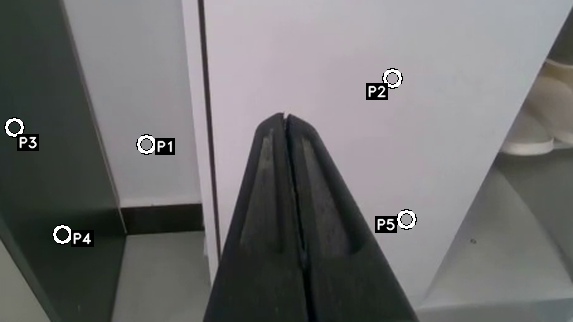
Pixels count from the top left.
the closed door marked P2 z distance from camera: 10 inches
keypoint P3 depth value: 12 inches
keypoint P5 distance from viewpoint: 14 inches
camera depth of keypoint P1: 22 inches
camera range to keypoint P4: 16 inches
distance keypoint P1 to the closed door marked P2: 16 inches
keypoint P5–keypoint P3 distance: 13 inches
